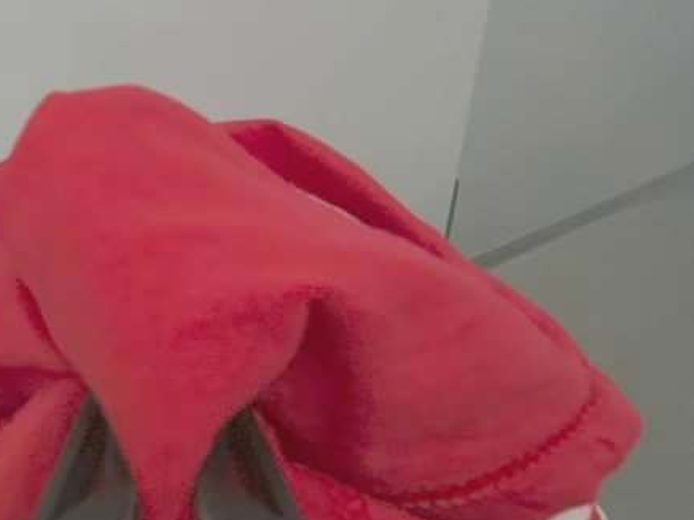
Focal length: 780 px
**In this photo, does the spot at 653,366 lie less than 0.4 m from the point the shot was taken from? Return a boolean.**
False

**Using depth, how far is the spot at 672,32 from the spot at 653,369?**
0.535 m.

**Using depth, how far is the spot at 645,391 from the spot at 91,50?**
0.421 m.

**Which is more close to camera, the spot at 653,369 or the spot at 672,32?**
The spot at 653,369.

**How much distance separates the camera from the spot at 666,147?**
1.144 m.

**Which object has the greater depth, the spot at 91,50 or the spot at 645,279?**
The spot at 645,279.

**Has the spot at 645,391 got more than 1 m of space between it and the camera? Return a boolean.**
False

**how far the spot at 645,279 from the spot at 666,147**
0.552 m.

